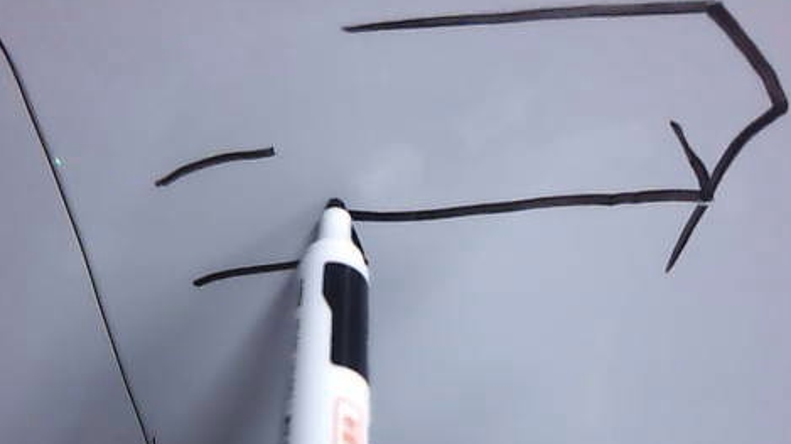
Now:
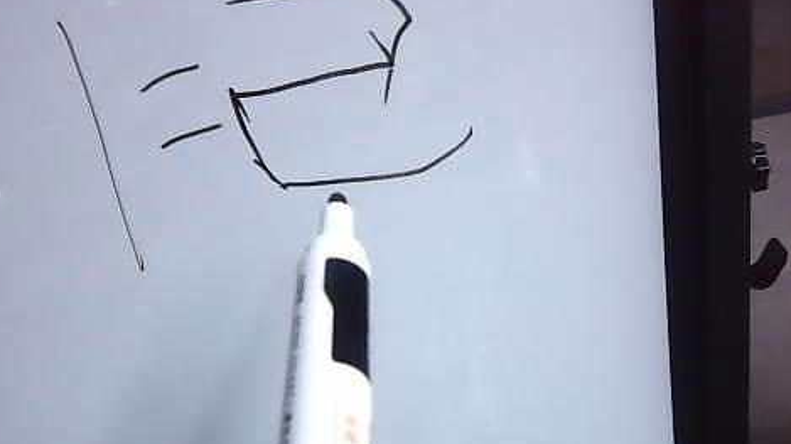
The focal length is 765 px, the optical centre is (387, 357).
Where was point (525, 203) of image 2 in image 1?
out of view
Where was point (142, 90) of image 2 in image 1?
[161, 182]
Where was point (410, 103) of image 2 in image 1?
[726, 277]
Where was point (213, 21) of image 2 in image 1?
[312, 65]
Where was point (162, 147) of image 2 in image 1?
[195, 285]
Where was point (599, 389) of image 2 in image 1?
out of view
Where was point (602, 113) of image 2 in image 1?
out of view
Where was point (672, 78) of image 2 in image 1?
out of view
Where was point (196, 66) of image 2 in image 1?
[270, 151]
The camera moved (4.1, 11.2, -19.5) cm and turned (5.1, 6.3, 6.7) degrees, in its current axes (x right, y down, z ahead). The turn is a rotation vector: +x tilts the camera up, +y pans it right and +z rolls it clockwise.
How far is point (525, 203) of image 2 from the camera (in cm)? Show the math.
In image 1: out of view, so can't triangulate
Depth by eye ≈ 38.9 cm
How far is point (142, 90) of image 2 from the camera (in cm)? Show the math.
In image 1: (161, 182)
Lens distortion: small
Without the rotation = (161, 182) rotated by (-5.1, -6.3, -6.7) degrees = (55, 280)
Parallax in y = 280 - 90 = 190 px
Pixels from centre = 280 - 357 = -77 px
Depth = (focal length × move down - pixels from centre × move ahead) / parallax = (765 × 11.2 - (-77) × (-19.5)) / 190 = (8568 - 1501.5) / 190 = 7066.5 / 190 = 37.2 cm
